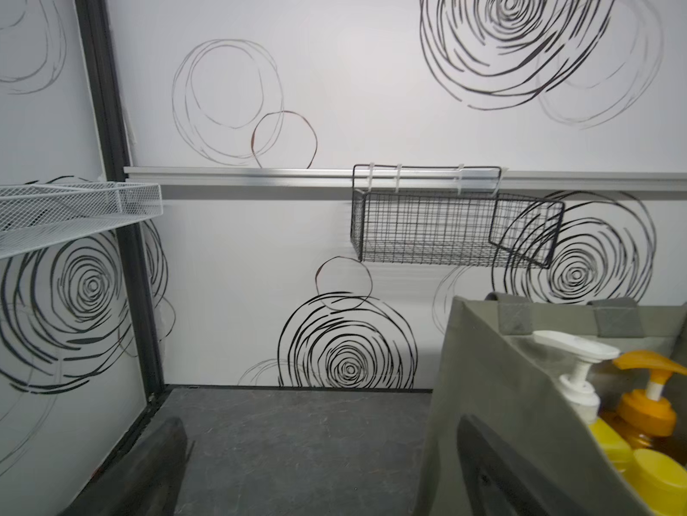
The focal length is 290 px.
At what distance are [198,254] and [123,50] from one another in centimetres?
35.5

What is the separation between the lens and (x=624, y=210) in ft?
1.991

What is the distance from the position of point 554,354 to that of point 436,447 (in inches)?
5.89

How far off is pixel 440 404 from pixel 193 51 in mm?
623

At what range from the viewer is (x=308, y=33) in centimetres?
48.7

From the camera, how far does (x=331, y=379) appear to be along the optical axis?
0.654 meters

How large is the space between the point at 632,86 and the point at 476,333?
585mm

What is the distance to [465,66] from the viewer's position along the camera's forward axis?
51.7cm

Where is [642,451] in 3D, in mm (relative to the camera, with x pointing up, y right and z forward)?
(-129, 212, 222)

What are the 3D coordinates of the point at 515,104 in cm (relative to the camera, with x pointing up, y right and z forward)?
(25.3, 30.1, 53.9)

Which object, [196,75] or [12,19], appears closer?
[12,19]

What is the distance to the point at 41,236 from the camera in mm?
278

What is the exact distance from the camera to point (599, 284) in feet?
2.112

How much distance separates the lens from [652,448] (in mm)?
289

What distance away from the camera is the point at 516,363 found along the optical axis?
0.219 m

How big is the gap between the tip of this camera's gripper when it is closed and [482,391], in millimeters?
205

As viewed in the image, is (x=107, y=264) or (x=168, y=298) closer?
(x=107, y=264)

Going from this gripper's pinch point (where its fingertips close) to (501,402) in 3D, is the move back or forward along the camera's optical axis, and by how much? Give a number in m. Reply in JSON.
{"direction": "forward", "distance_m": 0.135}

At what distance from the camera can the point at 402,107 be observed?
527mm

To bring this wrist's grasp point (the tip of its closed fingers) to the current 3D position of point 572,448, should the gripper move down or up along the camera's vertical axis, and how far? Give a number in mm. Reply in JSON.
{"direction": "down", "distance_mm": 47}

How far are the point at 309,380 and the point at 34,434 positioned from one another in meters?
0.453

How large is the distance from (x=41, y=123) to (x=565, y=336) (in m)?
0.662

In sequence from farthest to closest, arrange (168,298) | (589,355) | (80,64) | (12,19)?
(168,298) > (80,64) > (12,19) > (589,355)

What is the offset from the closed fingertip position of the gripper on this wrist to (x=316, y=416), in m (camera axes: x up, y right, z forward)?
(-0.230, -0.046, 0.448)

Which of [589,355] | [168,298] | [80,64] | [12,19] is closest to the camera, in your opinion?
[589,355]

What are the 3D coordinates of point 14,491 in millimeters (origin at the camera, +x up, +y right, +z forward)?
(-276, -417, 327)
